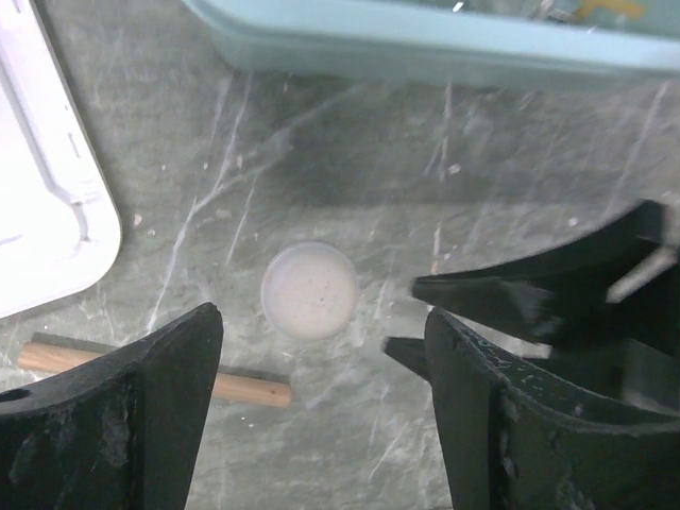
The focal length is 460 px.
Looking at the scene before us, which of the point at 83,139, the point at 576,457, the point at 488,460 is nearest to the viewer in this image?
the point at 576,457

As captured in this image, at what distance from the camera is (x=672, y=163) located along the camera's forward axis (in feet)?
1.234

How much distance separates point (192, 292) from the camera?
27.4 cm

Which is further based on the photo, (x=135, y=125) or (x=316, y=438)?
(x=316, y=438)

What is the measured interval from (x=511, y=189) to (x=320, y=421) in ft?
0.697

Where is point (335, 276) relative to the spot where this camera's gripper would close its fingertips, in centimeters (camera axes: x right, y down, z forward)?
(0.3, -0.4, 15.1)

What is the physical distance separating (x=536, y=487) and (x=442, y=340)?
0.058 m

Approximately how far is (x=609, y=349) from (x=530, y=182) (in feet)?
0.689

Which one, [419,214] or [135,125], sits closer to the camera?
[135,125]

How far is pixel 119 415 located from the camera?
81 millimetres

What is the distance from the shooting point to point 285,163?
0.281 m

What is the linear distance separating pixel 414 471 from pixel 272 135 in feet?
0.847

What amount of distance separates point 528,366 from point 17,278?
25.3 cm

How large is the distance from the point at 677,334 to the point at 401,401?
20.8 centimetres

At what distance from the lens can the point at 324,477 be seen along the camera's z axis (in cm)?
31.5

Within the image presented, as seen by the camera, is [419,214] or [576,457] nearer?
[576,457]

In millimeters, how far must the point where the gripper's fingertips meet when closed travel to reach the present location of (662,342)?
113

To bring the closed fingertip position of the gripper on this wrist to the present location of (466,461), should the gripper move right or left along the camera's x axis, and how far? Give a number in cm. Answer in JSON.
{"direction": "right", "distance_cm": 3.3}

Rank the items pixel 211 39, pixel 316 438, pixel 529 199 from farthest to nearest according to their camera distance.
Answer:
pixel 529 199, pixel 316 438, pixel 211 39

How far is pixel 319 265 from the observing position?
29.5 centimetres

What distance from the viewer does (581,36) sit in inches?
6.32

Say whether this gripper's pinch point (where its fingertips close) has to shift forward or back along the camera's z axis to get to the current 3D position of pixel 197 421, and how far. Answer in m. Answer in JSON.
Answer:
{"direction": "back", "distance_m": 0.025}

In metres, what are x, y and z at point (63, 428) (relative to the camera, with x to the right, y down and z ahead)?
(-0.039, 0.025, 0.065)

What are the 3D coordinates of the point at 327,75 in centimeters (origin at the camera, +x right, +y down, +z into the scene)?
(-0.8, -11.0, 28.3)

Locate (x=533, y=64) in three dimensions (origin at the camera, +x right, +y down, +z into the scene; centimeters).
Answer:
(6.9, -6.8, 16.3)

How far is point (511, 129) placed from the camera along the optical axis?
32.6 cm

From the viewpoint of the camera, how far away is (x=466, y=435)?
0.099 meters
